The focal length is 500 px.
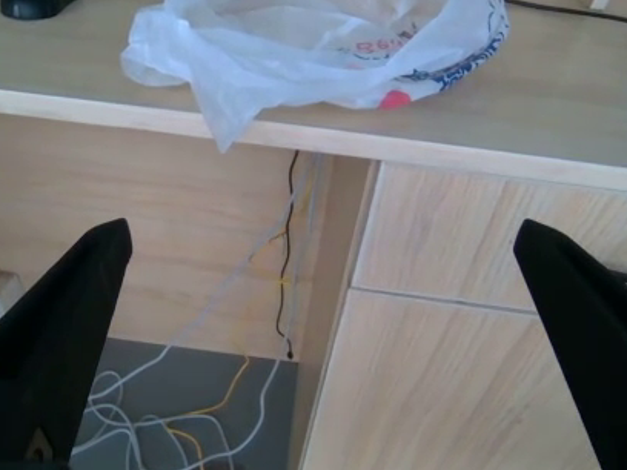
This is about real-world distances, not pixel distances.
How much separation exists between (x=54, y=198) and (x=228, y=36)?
0.839 m

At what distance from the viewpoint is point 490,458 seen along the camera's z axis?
2.079 ft

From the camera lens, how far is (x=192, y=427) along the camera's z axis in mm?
1161

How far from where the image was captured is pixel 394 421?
23.44 inches

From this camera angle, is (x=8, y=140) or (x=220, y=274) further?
(x=220, y=274)

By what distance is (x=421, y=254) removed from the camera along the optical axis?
42.9 cm

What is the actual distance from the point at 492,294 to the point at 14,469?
440 mm

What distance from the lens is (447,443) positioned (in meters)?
0.617

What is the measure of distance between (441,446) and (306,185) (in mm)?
499

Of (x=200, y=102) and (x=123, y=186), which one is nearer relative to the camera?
(x=200, y=102)

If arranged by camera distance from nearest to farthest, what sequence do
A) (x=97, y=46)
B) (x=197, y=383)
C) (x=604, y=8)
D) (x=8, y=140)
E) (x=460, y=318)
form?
(x=97, y=46) → (x=460, y=318) → (x=604, y=8) → (x=8, y=140) → (x=197, y=383)

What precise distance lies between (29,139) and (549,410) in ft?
3.136

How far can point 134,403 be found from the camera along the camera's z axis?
1.190m

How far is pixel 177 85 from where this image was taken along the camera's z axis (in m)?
0.362

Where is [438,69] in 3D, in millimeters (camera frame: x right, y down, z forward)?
(95, -125, 392)

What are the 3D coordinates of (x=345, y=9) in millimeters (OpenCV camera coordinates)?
(31, -221, 508)

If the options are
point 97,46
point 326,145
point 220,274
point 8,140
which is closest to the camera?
point 326,145

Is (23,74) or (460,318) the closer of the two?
(23,74)

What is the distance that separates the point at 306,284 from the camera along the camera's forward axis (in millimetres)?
1098

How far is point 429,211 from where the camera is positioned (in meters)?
0.400

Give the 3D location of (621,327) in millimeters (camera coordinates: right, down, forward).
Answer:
(57, 17, 95)

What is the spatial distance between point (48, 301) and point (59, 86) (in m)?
0.331

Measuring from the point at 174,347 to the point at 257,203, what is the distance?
0.528 metres
